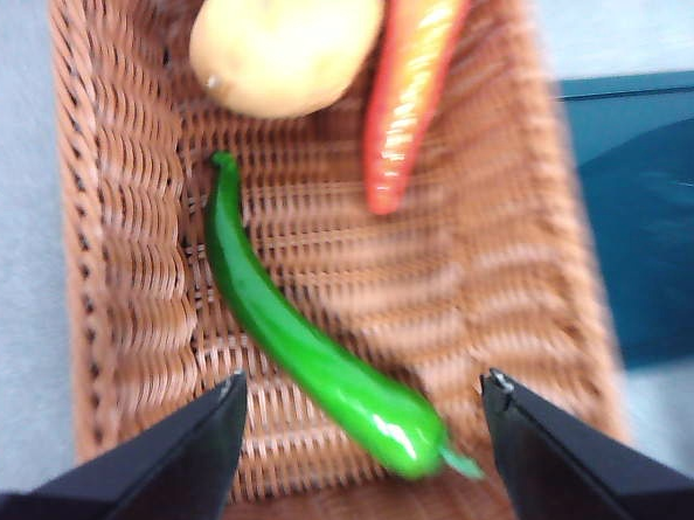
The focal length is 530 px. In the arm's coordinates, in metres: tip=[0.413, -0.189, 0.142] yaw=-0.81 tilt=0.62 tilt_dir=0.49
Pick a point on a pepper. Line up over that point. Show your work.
Pepper: pixel (305, 345)
Spot straight below the gripper: (327, 397)
Offset right in the image ≈ -0.009 m
Offset up in the image ≈ 0.021 m
Image right, in the arm's axes = (cos(yaw), sin(yaw)) = (cos(-0.81), sin(-0.81)) = (0.689, -0.724)
Image up, in the arm's axes = (-sin(yaw), cos(yaw)) = (0.724, 0.689)
Move = offset right × image right + offset up × image up = -0.009 × (0.689, -0.724) + 0.021 × (0.724, 0.689) = (0.009, 0.021) m
Target = tip + move = (0.413, -0.189) + (0.009, 0.021) = (0.422, -0.168) m
Length of the move = √(0.009² + 0.021²) = 0.023 m
Lined up already (within 0.02 m)? 0.023 ≥ 0.02, so no
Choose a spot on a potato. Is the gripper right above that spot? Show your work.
Potato: pixel (284, 54)
Spot straight below the gripper: (327, 397)
Offset right in the image ≈ -0.023 m
Offset up in the image ≈ 0.142 m
Image right, in the arm's axes = (cos(yaw), sin(yaw)) = (cos(-0.81), sin(-0.81)) = (0.689, -0.724)
Image up, in the arm's axes = (-sin(yaw), cos(yaw)) = (0.724, 0.689)
Move = offset right × image right + offset up × image up = -0.023 × (0.689, -0.724) + 0.142 × (0.724, 0.689) = (0.087, 0.114) m
Target = tip + move = (0.413, -0.189) + (0.087, 0.114) = (0.500, -0.075) m
Length of the move = √(0.087² + 0.114²) = 0.143 m
Lined up (within 0.02 m)? 0.143 ≥ 0.02, so no
